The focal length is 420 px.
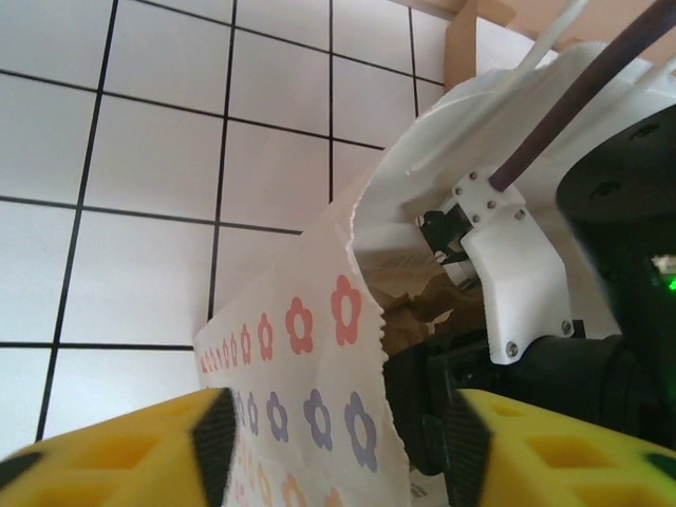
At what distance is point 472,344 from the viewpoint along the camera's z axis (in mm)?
170

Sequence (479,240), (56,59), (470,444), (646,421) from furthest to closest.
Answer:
1. (56,59)
2. (479,240)
3. (646,421)
4. (470,444)

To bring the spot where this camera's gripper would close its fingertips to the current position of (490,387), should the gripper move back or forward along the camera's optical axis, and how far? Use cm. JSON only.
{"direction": "forward", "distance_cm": 7.0}

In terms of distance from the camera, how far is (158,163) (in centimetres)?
33.7

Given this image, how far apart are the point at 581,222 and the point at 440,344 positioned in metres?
0.105

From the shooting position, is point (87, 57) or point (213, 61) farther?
point (213, 61)

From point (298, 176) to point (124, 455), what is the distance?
326 millimetres

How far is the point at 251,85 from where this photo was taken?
15.25 inches

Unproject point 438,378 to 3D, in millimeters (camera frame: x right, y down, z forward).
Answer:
(39, 47, 158)

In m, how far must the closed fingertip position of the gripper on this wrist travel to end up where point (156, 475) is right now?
0.044

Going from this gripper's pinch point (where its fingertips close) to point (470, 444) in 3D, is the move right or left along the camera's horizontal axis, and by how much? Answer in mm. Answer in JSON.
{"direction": "right", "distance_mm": 24}

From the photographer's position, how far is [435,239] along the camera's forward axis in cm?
18.6

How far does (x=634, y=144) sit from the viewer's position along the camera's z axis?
0.336ft

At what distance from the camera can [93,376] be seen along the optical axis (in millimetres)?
283

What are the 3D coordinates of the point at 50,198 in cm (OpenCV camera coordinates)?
(-20.8, -4.2, 30.1)

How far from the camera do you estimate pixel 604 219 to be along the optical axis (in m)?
0.085

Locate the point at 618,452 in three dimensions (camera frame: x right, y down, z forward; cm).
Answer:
(4.4, 3.1, 6.4)

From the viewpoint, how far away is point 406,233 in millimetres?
217

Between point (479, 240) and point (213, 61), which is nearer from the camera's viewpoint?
point (479, 240)

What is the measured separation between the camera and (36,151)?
0.306 m

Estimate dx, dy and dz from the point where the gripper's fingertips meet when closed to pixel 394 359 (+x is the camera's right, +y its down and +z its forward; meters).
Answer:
(0.027, 0.015, 0.106)

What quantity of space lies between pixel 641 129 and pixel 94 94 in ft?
1.203

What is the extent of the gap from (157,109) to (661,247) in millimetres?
364

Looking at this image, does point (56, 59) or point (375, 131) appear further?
point (375, 131)

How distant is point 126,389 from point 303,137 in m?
0.256

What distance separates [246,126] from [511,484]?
0.363 m

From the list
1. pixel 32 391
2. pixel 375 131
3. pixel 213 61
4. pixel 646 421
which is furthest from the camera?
pixel 375 131
